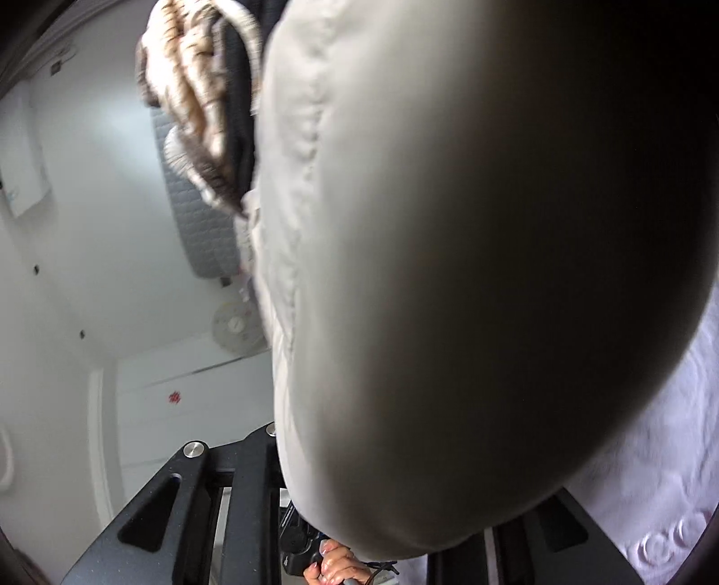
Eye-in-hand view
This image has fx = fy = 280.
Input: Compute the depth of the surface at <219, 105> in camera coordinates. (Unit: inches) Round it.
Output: It's about 10 in away.
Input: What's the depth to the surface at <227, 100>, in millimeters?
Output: Estimated at 245 mm.
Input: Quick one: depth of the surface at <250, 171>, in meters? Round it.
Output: The surface at <250, 171> sits about 0.35 m away.
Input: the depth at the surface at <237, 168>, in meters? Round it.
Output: Roughly 0.35 m from the viewpoint.
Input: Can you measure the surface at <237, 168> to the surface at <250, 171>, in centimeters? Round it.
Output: About 2 cm, straight-line.
